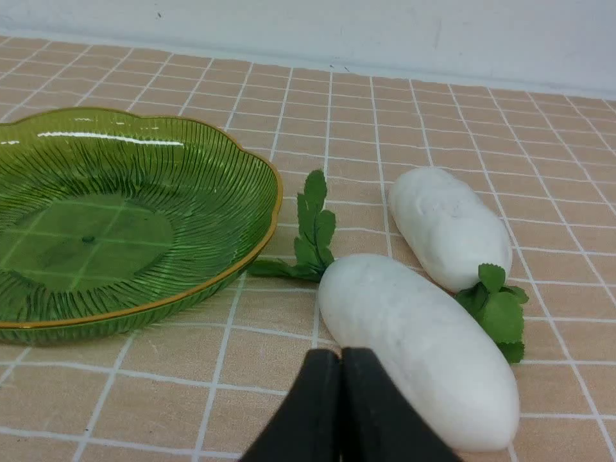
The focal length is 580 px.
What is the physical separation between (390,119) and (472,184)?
14.1 cm

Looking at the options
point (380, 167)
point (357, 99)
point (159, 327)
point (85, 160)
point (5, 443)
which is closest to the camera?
point (5, 443)

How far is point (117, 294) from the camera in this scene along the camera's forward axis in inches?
13.56

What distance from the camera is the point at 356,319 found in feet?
0.976

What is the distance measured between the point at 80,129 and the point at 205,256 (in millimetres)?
161

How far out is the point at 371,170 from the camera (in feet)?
1.692

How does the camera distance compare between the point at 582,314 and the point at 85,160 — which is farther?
the point at 85,160

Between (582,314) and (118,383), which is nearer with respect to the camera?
(118,383)

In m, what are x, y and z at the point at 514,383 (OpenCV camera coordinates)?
(0.094, 0.070, 0.264)

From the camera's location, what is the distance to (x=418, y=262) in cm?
40.5

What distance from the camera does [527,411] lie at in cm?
29.9

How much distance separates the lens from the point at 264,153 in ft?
1.716

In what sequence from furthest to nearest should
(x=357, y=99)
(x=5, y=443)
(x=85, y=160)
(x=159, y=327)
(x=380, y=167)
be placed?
(x=357, y=99) → (x=380, y=167) → (x=85, y=160) → (x=159, y=327) → (x=5, y=443)

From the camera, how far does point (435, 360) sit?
0.858 ft

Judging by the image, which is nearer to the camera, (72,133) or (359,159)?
(72,133)

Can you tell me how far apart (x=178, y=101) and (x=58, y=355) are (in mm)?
359

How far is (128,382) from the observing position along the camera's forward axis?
0.951 feet

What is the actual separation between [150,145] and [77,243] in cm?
10.7

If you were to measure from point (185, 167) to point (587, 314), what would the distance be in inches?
11.88

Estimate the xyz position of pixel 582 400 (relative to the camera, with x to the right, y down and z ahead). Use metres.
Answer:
(0.147, 0.091, 0.308)

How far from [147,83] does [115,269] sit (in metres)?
0.329

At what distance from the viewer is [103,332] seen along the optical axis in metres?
0.295

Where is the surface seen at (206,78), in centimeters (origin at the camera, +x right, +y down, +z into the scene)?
(-11.5, -17.2, 66.5)
